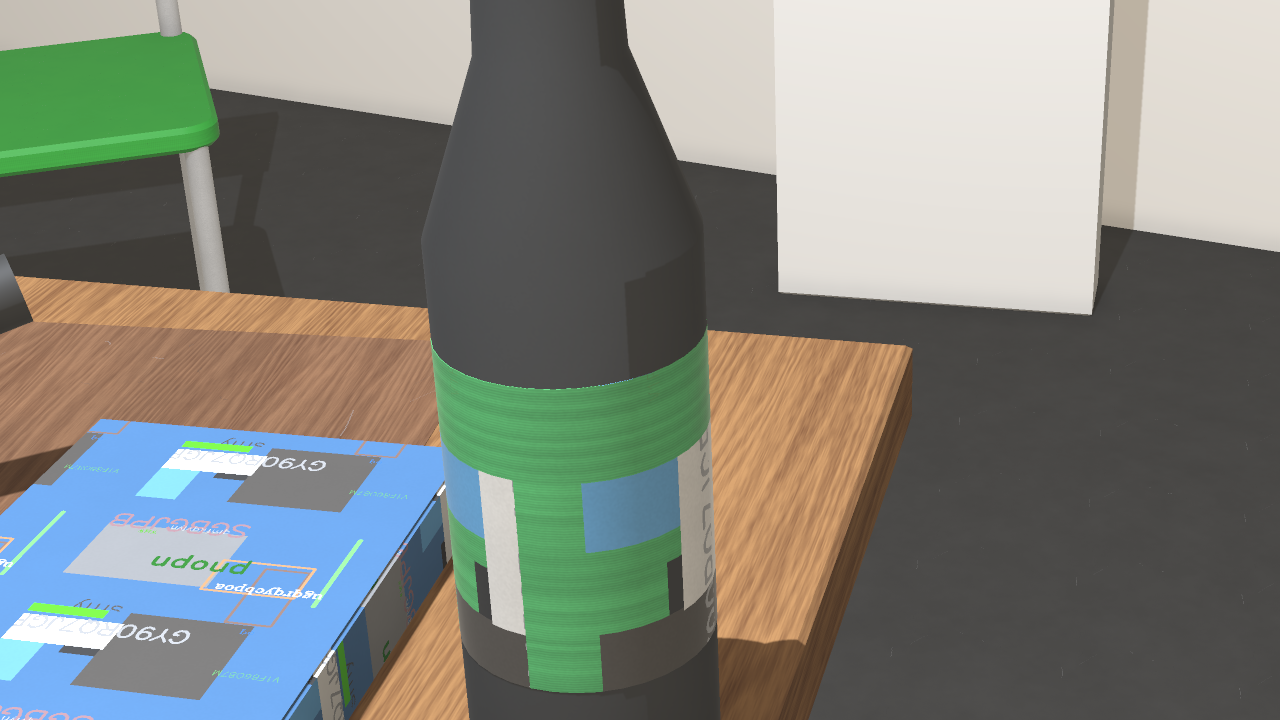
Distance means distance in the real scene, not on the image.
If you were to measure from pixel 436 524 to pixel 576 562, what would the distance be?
0.138 metres

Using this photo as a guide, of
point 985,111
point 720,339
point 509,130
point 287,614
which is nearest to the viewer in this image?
point 509,130

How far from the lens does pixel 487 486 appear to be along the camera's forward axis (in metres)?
0.426

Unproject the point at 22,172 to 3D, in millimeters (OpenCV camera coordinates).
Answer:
(-695, -211, 2256)

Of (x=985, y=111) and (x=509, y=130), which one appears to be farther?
(x=985, y=111)

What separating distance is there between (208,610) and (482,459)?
0.123 m

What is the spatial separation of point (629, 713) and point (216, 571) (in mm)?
137

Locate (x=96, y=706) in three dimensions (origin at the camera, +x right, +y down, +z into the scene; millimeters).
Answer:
(-128, 82, 474)

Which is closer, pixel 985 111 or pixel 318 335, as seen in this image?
pixel 318 335

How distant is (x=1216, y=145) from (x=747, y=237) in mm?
712

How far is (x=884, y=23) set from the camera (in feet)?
8.842

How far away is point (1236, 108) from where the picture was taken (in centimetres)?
291.4

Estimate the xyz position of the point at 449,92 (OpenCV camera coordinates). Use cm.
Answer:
(-34.4, -48.4, 362.5)

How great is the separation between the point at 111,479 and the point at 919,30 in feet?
7.309

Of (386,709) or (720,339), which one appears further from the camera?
(720,339)

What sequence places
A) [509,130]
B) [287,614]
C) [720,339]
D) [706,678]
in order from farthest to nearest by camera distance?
[720,339] → [287,614] → [706,678] → [509,130]

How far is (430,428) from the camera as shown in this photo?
0.644 meters

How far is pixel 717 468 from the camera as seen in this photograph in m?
0.612

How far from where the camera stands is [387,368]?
26.96 inches

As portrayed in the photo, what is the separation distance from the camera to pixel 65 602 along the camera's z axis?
51.6 centimetres

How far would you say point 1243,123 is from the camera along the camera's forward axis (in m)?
2.918

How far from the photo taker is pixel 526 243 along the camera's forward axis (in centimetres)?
39.8

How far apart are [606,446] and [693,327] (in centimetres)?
3.1
